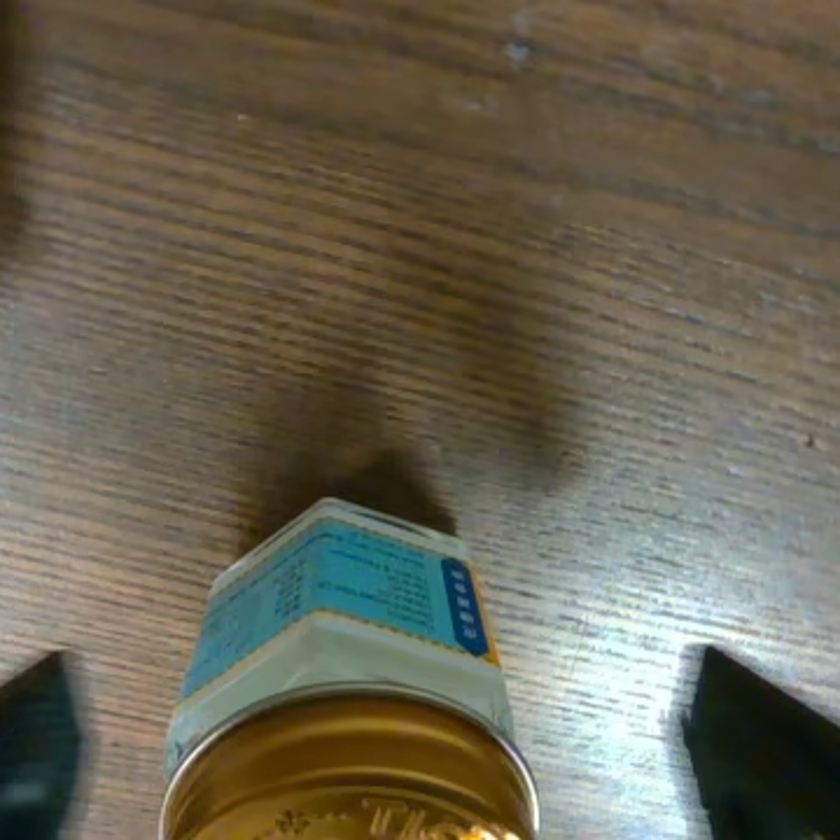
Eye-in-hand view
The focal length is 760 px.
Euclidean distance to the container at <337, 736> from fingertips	26 mm
